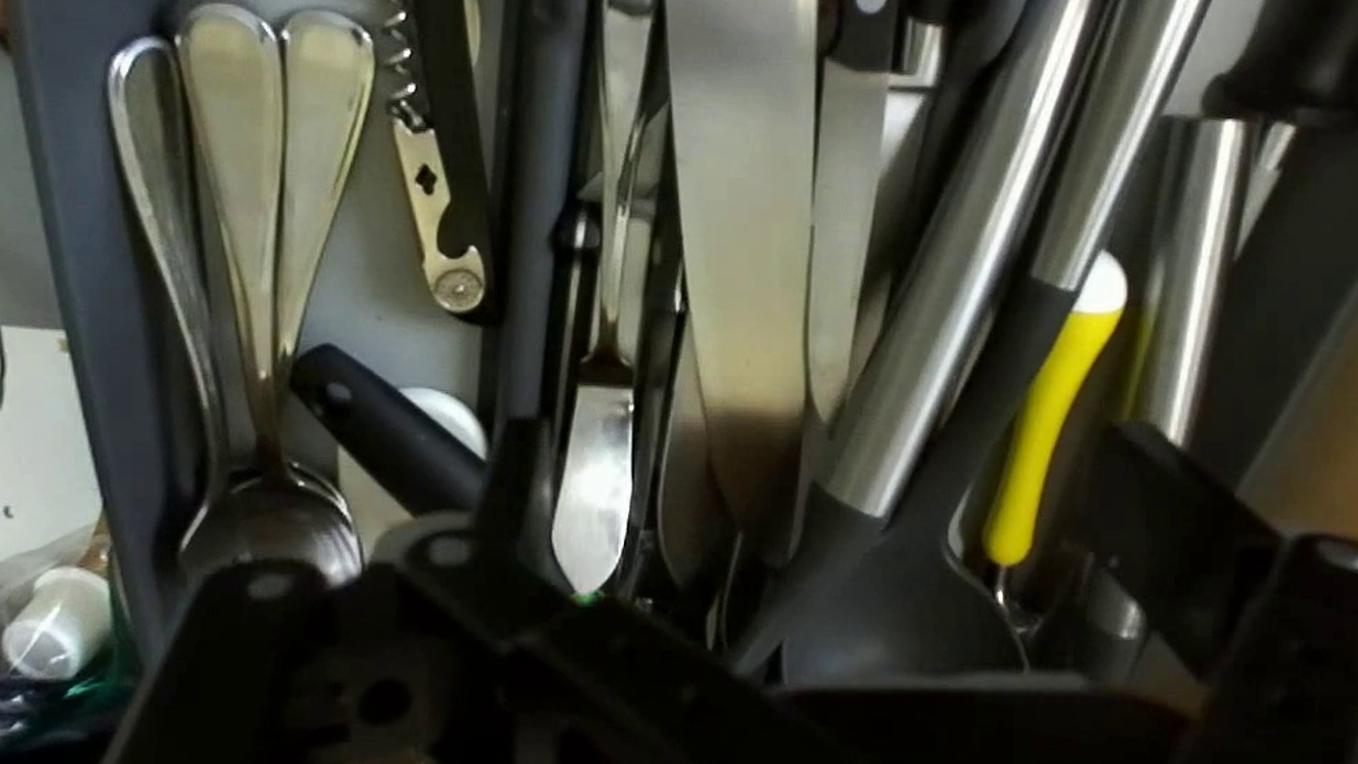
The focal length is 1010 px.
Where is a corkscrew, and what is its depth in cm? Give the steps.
Pixel: (430, 30)
Opposite edges: (390, 92), (473, 85)
Apparent size = √((473 - 390)² + (92 - 85)²) = 83 px
True size ≈ 2.3 cm
Distance = focal length · true size / apparent size = 1010 · 2.3 / 83 = 28.0 cm
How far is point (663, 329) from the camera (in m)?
0.295
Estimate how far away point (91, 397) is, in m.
0.273
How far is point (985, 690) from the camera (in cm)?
9.6
